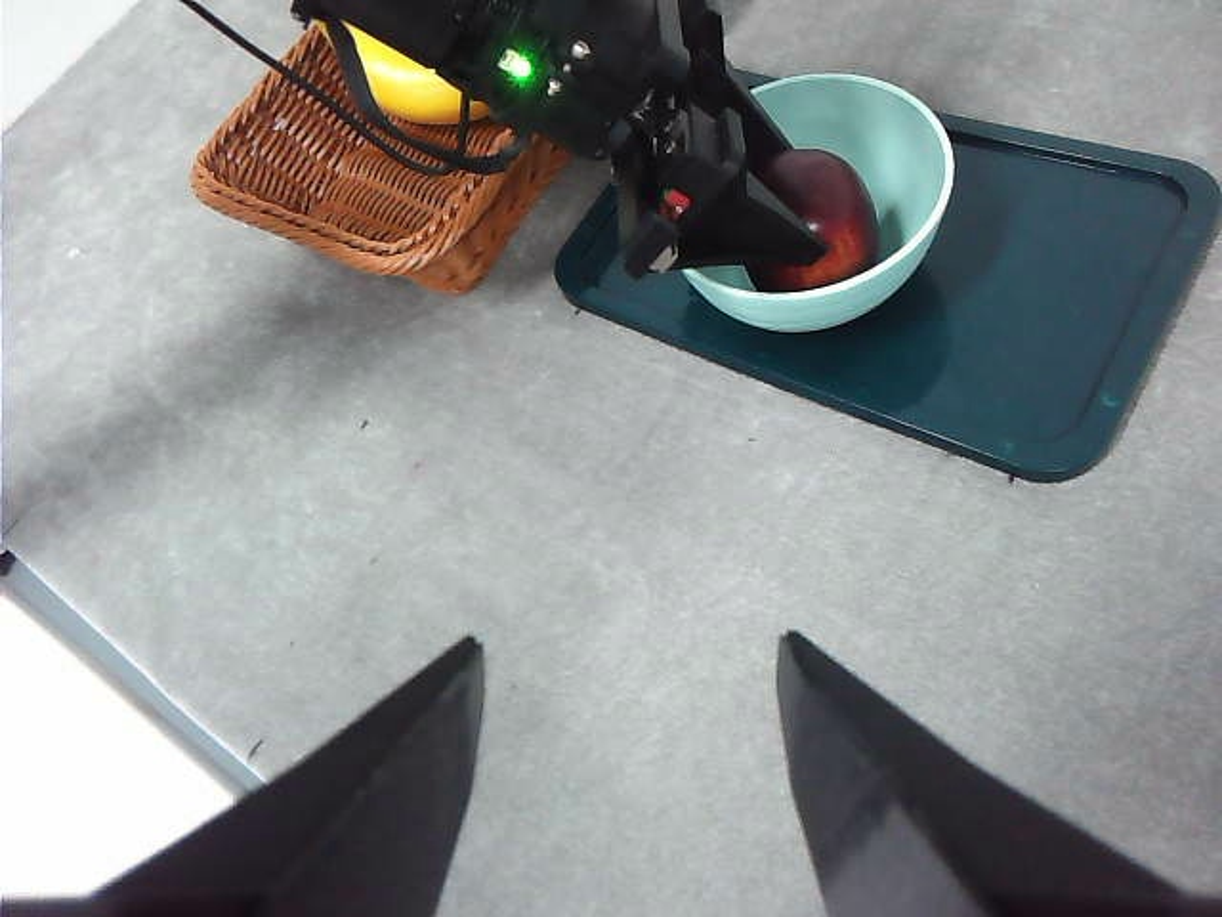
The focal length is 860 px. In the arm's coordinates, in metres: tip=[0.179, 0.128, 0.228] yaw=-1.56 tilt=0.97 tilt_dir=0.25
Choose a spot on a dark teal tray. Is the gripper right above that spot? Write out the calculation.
Dark teal tray: at (1012, 352)
Going straight down, the gripper lands at: (820, 858)
Gap right in the image ≈ 0.098 m
Gap up in the image ≈ 0.184 m
Image right, in the arm's axes = (cos(yaw), sin(yaw)) = (cos(-1.56), sin(-1.56)) = (0.011, -1.000)
Image up, in the arm's axes = (-sin(yaw), cos(yaw)) = (1.000, 0.011)
Move = gap right × image right + gap up × image up = 0.098 × (0.011, -1.000) + 0.184 × (1.000, 0.011) = (0.185, -0.096) m
Goal = tip + move = (0.179, 0.128) + (0.185, -0.096) = (0.364, 0.032) m
Distance to move = √(0.185² + (-0.096)²) = 0.208 m
Lined up (within 0.02 m)? 0.208 ≥ 0.02, so no
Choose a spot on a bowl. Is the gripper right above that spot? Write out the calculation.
Bowl: at (863, 119)
Going straight down, the gripper lands at: (820, 858)
Gap right in the image ≈ 0.056 m
Gap up in the image ≈ 0.283 m
Image right, in the arm's axes = (cos(yaw), sin(yaw)) = (cos(-1.56), sin(-1.56)) = (0.011, -1.000)
Image up, in the arm's axes = (-sin(yaw), cos(yaw)) = (1.000, 0.011)
Move = gap right × image right + gap up × image up = 0.056 × (0.011, -1.000) + 0.283 × (1.000, 0.011) = (0.284, -0.053) m
Goal = tip + move = (0.179, 0.128) + (0.284, -0.053) = (0.463, 0.075) m
Distance to move = √(0.284² + (-0.053)²) = 0.289 m
Lined up (within 0.02 m)? 0.289 ≥ 0.02, so no
